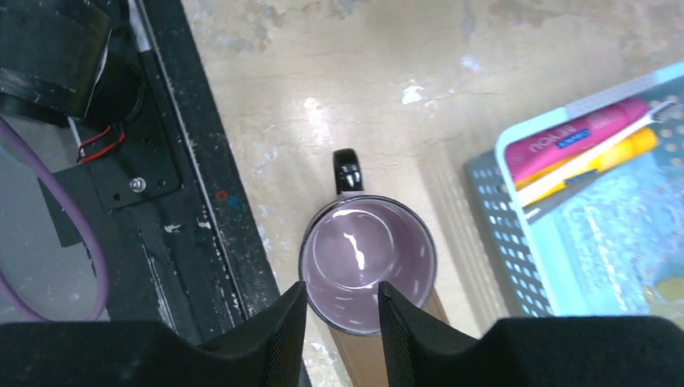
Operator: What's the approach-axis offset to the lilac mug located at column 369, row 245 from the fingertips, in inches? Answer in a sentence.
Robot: The forward offset of the lilac mug located at column 369, row 245 from the gripper's fingertips along the tool axis is 4 in.
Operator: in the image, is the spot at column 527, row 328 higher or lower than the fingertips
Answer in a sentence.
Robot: In the image, the spot at column 527, row 328 appears lower than the fingertips.
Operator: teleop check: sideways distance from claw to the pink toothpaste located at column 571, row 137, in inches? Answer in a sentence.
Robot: Measured left/right from the fingertips, the pink toothpaste located at column 571, row 137 sits 8 in right.
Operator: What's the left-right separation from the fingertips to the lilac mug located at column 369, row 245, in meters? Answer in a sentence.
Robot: In the left-right direction, the lilac mug located at column 369, row 245 is displaced from the claw by 0.02 m right.
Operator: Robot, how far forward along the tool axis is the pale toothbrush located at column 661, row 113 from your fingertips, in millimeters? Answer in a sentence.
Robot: The forward distance from the fingertips along the tool axis to the pale toothbrush located at column 661, row 113 is 186 mm.
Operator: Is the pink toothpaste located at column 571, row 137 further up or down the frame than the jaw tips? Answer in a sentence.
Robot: In the frame, the pink toothpaste located at column 571, row 137 appears further up.
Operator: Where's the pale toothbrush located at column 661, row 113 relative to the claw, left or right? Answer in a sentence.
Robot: In the photo, the pale toothbrush located at column 661, row 113 is found to the right of the gripper.
